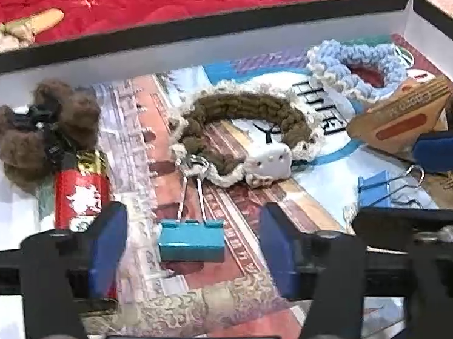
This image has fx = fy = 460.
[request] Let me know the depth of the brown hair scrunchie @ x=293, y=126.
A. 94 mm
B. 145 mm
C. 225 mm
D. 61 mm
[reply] C.
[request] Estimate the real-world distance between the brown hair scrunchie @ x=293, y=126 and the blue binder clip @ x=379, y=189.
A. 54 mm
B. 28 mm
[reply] A.
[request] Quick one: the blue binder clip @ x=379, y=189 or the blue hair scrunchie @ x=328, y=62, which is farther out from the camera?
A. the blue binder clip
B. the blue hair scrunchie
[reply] B.
